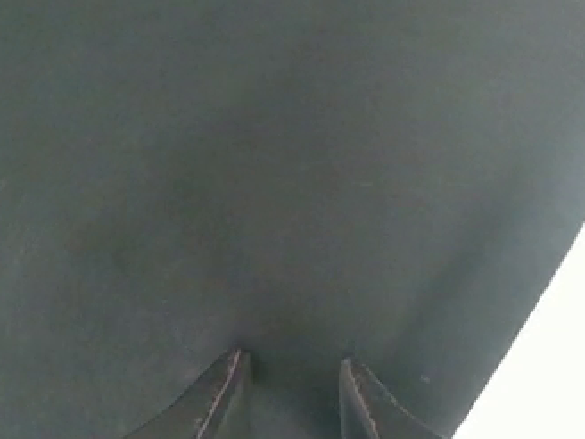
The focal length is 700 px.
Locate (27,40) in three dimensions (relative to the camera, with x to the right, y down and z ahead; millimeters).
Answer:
(-50, -33, 135)

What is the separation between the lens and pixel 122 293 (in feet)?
0.489

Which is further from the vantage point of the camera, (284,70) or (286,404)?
(286,404)

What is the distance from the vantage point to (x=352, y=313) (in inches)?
5.61

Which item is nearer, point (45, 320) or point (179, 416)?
point (179, 416)

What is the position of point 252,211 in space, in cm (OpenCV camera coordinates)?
(-0.8, -0.1, 13.9)

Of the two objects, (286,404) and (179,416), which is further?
(286,404)

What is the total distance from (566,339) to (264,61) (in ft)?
0.267

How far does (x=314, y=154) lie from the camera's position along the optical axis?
0.439 feet

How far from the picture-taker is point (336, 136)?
132 millimetres

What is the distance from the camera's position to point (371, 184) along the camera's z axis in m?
0.134

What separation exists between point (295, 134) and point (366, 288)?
3.4 cm

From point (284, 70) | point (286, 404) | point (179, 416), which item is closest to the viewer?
point (179, 416)

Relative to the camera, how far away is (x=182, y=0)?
12.8cm

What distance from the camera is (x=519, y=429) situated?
150mm

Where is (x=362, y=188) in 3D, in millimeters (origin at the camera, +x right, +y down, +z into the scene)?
(13, -6, 134)

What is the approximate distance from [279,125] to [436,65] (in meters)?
0.030

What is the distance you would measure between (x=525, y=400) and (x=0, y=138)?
0.122m

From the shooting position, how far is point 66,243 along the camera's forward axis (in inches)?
5.80

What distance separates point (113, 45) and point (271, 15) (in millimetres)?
30

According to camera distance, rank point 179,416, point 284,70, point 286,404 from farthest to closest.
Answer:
point 286,404 > point 284,70 > point 179,416

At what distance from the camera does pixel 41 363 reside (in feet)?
0.518

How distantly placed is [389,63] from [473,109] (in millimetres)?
17
